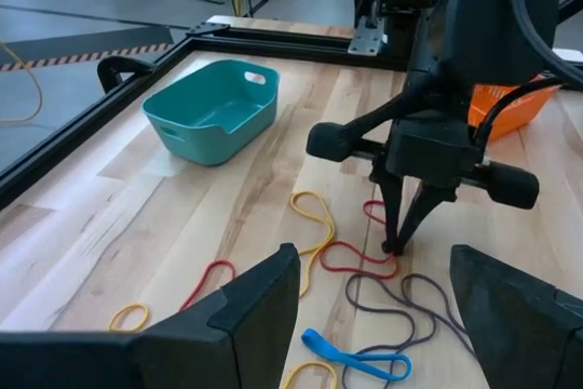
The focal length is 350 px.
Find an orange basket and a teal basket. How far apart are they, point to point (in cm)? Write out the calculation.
Orange basket: pixel (523, 109), depth: about 44.0 cm
Teal basket: pixel (214, 109), depth: about 47.7 cm
Offset across the image: about 40.4 cm
Depth offset = 47.7 - 44.0 = 3.7 cm
Straight-line distance = sqrt(offset across the image^2 + depth offset^2) = sqrt(40.4^2 + 3.7^2) = 40.6 cm
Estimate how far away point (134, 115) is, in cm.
47.0
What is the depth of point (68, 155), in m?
0.405
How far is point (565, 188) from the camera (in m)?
0.398
